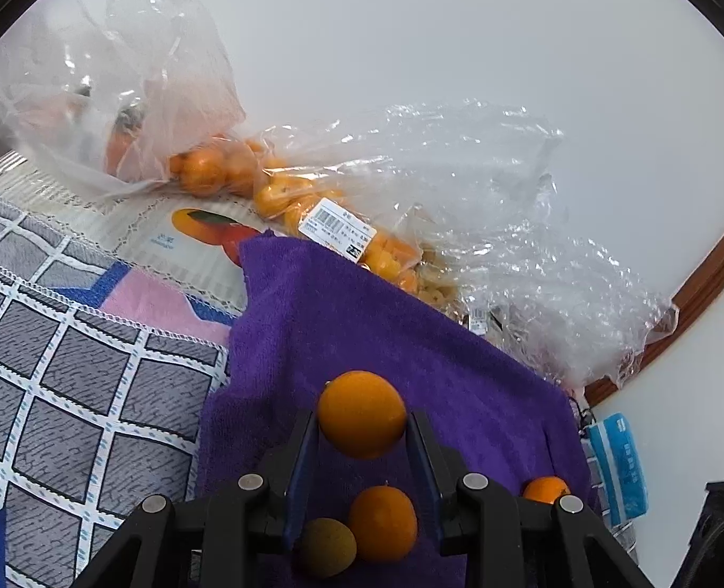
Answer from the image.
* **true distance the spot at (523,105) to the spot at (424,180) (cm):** 16.4
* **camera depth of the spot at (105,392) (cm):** 10.0
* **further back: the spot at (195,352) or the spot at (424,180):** spot at (424,180)
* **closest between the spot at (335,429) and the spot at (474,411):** spot at (335,429)
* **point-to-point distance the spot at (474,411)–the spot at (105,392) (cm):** 24.7
